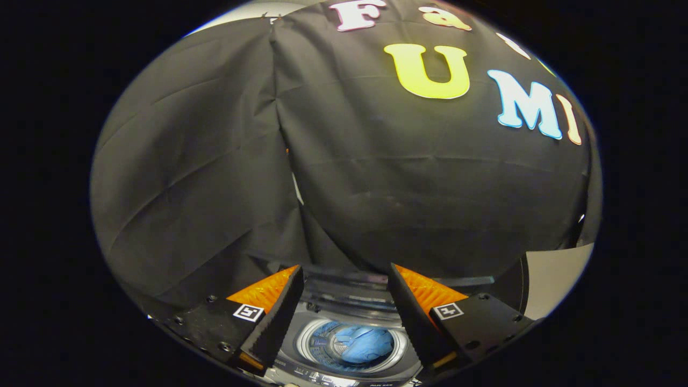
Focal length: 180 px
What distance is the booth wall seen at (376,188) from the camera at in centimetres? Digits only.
69.3
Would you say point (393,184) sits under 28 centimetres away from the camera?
no
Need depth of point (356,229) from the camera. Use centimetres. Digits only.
77.7
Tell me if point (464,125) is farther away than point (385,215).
no
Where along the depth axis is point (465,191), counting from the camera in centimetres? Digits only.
59.1
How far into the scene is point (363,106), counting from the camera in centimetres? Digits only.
54.8
